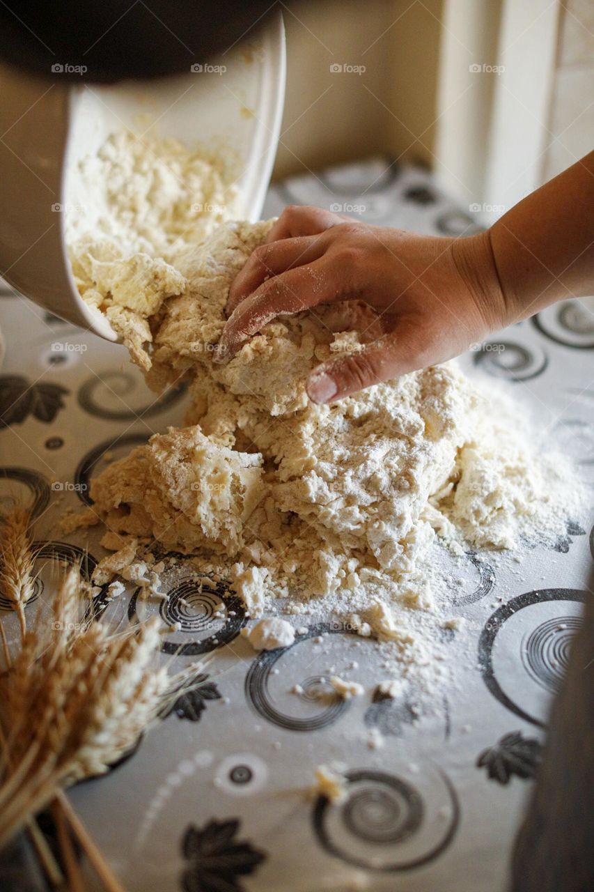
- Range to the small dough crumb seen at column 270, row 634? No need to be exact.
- Somewhere near 587 millimetres.
